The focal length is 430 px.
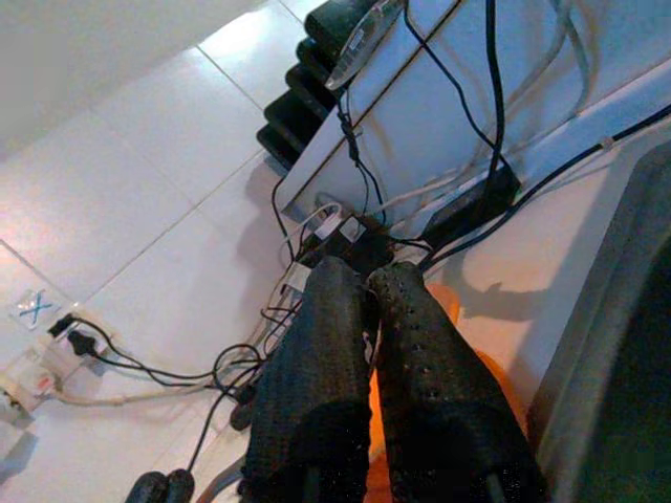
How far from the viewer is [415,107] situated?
1.656 feet

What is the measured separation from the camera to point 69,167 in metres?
0.77

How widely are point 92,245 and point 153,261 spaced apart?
0.11 meters

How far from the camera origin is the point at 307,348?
0.07 meters

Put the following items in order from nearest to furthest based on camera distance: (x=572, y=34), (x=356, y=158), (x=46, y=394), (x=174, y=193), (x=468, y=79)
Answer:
(x=572, y=34)
(x=468, y=79)
(x=356, y=158)
(x=46, y=394)
(x=174, y=193)

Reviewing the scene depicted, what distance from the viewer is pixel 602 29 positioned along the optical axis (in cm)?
34.8

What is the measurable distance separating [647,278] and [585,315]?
41 millimetres

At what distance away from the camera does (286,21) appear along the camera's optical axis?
998 mm

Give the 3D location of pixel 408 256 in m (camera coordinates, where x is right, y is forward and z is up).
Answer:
(0.111, 0.648, -0.013)

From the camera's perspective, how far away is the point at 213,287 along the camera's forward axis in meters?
0.81

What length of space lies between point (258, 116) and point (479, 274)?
673 millimetres

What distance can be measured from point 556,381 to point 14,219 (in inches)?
33.11

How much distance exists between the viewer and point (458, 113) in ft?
1.55

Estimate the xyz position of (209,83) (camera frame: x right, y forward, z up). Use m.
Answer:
(-0.277, 0.898, 0.357)

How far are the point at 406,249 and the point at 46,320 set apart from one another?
1.992 feet

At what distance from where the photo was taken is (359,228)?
0.70 meters

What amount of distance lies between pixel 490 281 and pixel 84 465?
0.69 metres

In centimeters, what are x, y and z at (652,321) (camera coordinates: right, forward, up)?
(18.1, 23.7, -4.2)

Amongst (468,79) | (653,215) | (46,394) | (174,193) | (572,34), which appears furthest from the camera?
(174,193)

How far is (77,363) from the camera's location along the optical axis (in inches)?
26.60

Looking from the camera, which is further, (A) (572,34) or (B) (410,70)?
(B) (410,70)

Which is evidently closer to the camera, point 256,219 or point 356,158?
point 356,158

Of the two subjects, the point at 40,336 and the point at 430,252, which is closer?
the point at 430,252
